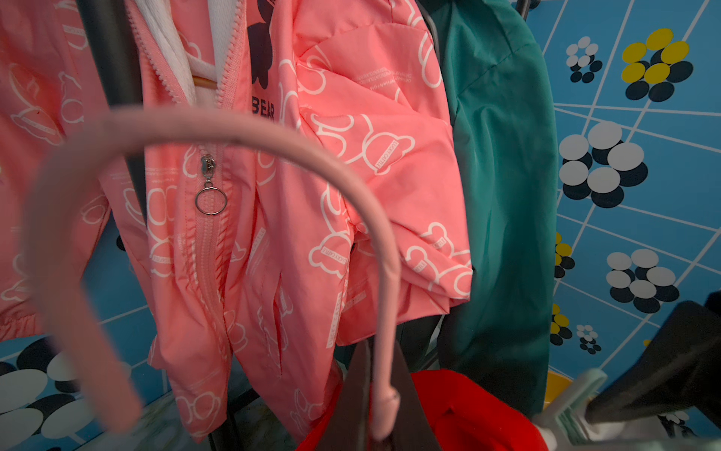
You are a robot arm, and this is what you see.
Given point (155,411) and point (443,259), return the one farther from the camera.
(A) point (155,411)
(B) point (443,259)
(A) point (155,411)
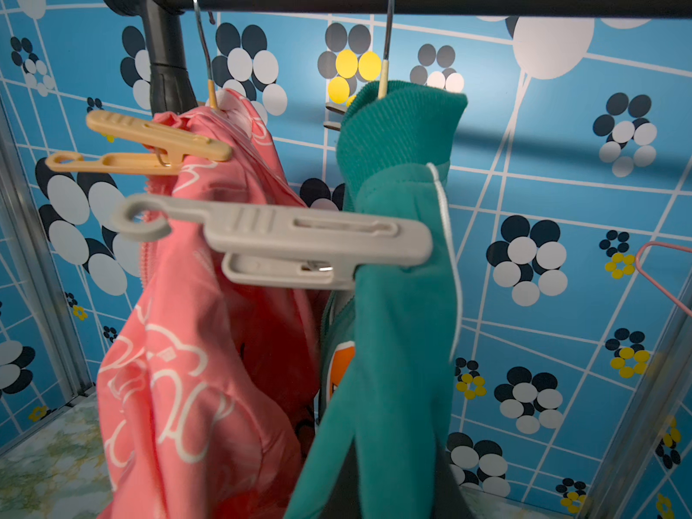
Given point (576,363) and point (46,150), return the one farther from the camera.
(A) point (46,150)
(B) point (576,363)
(A) point (46,150)
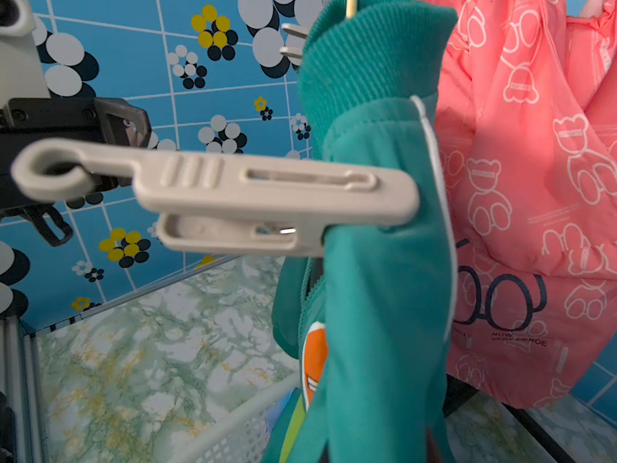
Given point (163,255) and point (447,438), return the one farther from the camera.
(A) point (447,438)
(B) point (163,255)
(B) point (163,255)
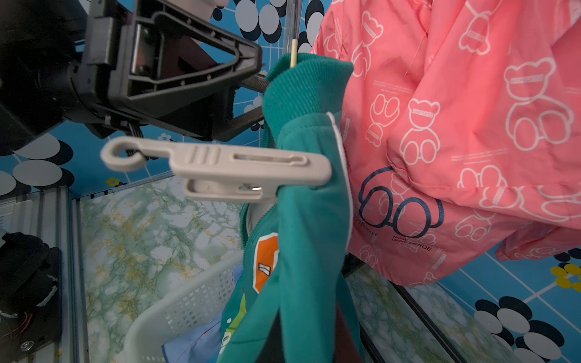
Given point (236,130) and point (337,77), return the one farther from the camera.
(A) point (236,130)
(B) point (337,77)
(A) point (236,130)
